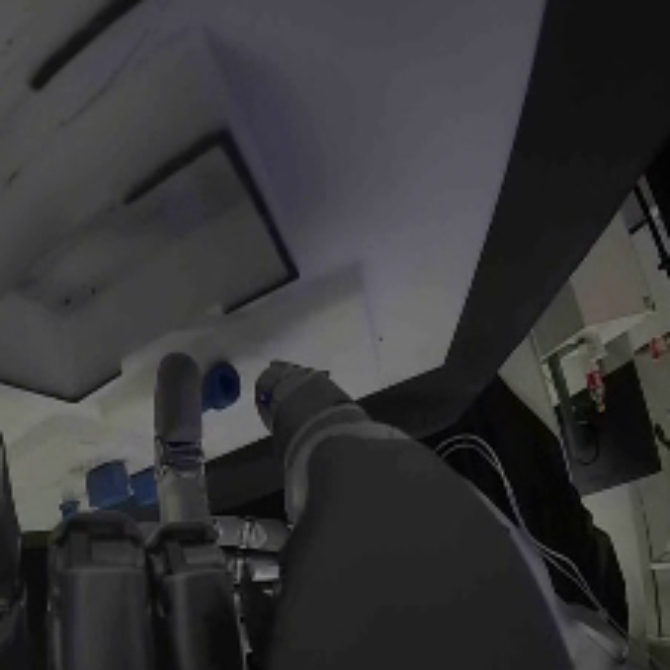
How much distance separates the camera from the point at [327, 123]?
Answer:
7.8 cm
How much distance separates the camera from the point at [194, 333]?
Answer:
12.7 cm
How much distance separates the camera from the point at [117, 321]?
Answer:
8.6 cm
